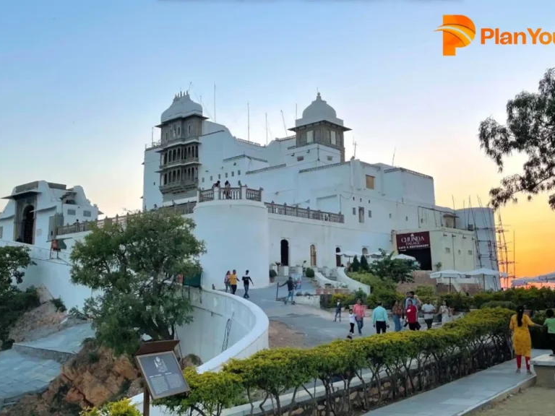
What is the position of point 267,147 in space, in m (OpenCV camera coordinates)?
(-1.02, -5.81, 55.09)

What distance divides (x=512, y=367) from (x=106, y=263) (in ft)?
46.3

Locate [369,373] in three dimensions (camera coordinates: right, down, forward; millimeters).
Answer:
(1674, 3003, 10447)

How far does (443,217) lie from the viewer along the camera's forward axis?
2064 inches

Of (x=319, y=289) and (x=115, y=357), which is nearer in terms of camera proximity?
(x=115, y=357)

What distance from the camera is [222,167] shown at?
5195 cm

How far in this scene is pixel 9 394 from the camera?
78.7 feet

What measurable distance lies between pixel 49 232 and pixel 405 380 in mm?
41020

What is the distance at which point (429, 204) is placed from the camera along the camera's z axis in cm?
5157

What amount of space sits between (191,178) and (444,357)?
146 ft

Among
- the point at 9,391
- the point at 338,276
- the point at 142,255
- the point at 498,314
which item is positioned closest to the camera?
the point at 498,314

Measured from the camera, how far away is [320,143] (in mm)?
51183

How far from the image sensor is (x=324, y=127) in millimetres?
52476

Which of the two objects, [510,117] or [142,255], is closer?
[510,117]

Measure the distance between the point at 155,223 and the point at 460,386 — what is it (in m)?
13.0

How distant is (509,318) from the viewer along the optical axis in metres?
13.9

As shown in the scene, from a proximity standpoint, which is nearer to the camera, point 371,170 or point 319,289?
point 319,289

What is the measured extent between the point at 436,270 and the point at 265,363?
36.4 meters

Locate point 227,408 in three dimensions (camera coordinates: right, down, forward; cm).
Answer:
(-60, 242, 689)

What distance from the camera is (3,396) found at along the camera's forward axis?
2390cm

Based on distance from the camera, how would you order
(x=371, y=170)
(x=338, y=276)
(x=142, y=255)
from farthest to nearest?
1. (x=371, y=170)
2. (x=338, y=276)
3. (x=142, y=255)

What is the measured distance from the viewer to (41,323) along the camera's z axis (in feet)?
112

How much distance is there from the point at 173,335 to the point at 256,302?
478 centimetres
